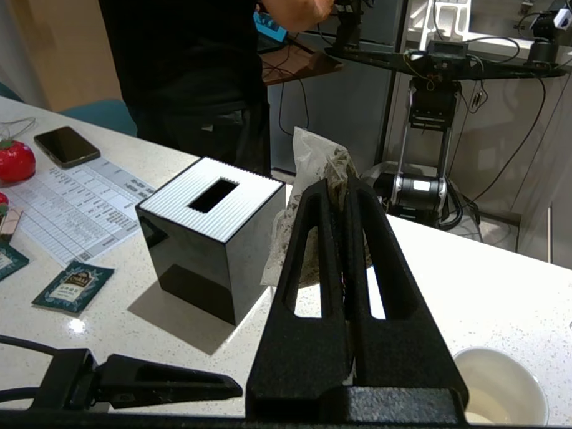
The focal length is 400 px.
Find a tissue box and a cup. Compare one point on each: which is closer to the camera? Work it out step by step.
Tissue box: at (207, 216), depth ≈ 46.4 cm
Cup: at (506, 395), depth ≈ 38.0 cm
Comparison: 38.0 < 46.4
Answer: cup
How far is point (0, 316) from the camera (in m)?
0.534
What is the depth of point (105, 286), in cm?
57.7
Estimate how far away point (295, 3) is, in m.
0.871
